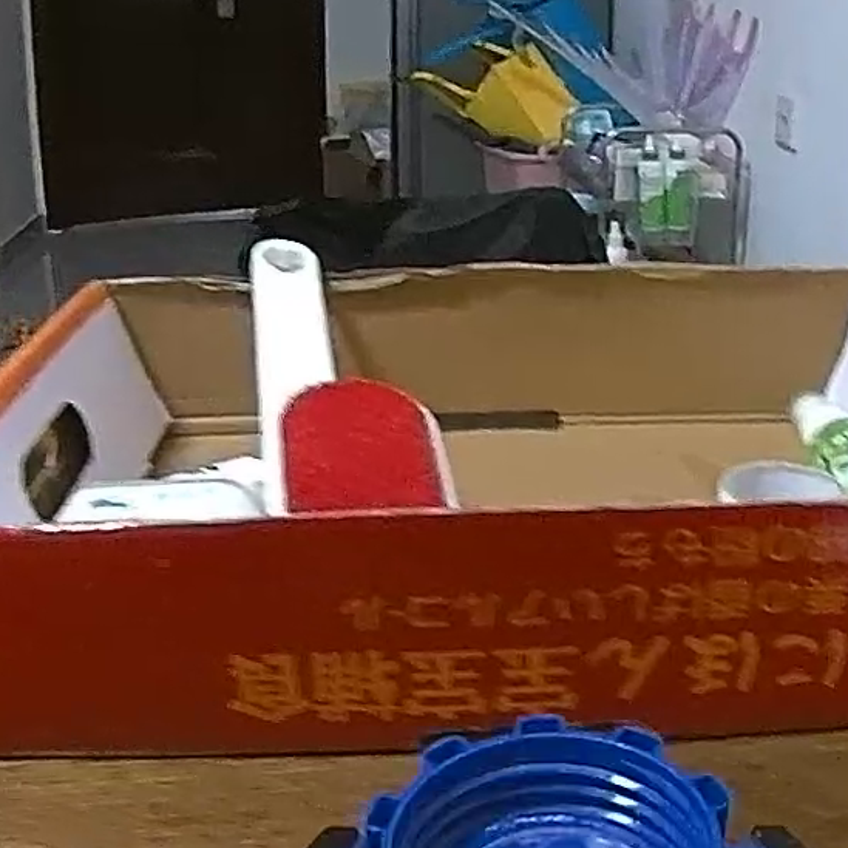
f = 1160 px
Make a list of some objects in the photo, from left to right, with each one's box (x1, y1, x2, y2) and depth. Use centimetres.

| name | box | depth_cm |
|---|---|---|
| red and white brush | [250, 241, 456, 514] | 34.2 |
| white round lid | [718, 460, 848, 505] | 39.2 |

